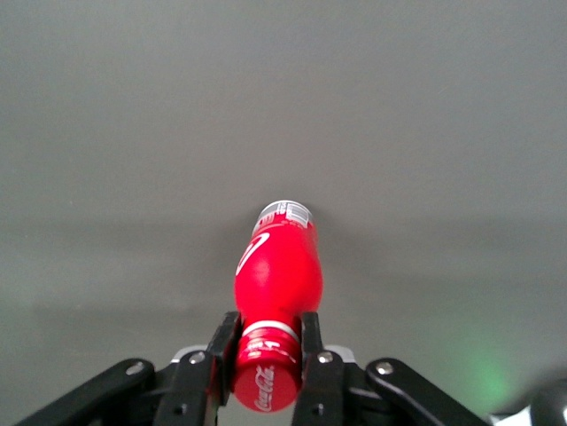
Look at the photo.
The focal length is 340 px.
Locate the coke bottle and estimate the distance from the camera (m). (275, 274), 0.175 meters
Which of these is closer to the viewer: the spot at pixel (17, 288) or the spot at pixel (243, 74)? The spot at pixel (243, 74).
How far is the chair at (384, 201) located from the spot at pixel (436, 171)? Not in this picture.
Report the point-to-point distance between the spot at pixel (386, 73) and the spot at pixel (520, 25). 0.108 meters.
